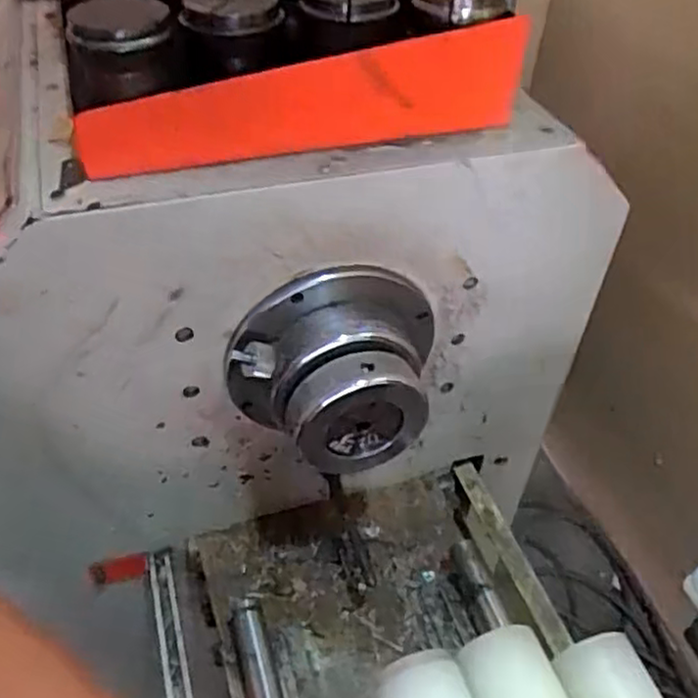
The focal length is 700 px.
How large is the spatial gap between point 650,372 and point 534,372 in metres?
0.710

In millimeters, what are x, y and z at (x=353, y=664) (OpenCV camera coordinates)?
(4, 303, 685)

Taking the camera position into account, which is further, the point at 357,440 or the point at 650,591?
the point at 650,591

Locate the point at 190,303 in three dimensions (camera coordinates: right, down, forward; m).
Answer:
(-0.126, -0.036, 0.552)

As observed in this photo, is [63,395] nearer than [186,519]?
Yes

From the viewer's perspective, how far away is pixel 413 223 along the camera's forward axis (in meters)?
0.557

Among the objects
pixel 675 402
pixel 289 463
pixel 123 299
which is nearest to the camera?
pixel 123 299

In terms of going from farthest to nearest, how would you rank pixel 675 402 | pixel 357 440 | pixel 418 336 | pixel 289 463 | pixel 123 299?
pixel 675 402 → pixel 289 463 → pixel 418 336 → pixel 357 440 → pixel 123 299

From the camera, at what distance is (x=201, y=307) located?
1.827 feet

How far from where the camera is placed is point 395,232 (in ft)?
1.825

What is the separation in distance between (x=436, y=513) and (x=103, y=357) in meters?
0.421

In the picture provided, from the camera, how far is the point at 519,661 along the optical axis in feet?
1.511

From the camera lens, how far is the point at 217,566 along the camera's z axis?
75.3cm

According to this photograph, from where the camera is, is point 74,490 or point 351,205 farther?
point 74,490

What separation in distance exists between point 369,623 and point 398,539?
0.321 ft

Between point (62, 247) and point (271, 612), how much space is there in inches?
16.83

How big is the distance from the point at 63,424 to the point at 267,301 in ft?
0.697

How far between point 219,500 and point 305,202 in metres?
0.356

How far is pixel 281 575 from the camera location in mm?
737

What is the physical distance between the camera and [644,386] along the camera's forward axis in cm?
134.6

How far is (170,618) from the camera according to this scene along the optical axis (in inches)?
28.93

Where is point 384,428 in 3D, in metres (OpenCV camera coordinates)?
(0.029, 0.065, 0.586)

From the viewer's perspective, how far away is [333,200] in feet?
1.711
